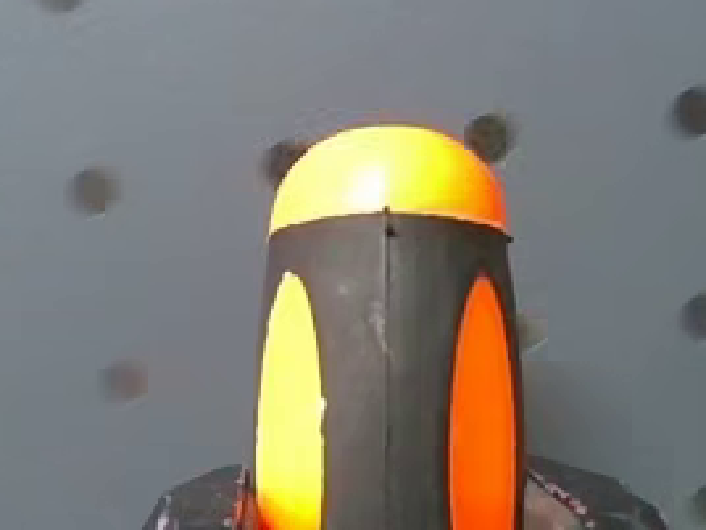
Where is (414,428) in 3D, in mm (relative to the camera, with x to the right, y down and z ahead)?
(5, 14, 87)

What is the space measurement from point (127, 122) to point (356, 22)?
0.03 meters

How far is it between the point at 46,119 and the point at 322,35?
3.5 cm

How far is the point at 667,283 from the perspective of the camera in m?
0.13

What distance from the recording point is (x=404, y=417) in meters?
0.09

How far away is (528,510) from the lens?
3.77 inches

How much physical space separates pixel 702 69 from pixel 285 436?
2.71 inches

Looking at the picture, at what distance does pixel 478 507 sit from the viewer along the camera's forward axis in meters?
0.09

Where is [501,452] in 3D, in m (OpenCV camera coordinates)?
(0.013, 0.017, 0.092)

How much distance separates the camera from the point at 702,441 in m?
0.13

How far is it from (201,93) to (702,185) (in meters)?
0.06

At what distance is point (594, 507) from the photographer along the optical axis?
90mm

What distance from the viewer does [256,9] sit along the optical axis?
0.418ft

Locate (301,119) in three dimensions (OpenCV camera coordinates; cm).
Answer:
(-0.6, -1.7, 12.7)

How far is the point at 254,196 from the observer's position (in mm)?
128

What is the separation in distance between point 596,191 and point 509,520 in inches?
1.94

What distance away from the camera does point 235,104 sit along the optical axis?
128mm
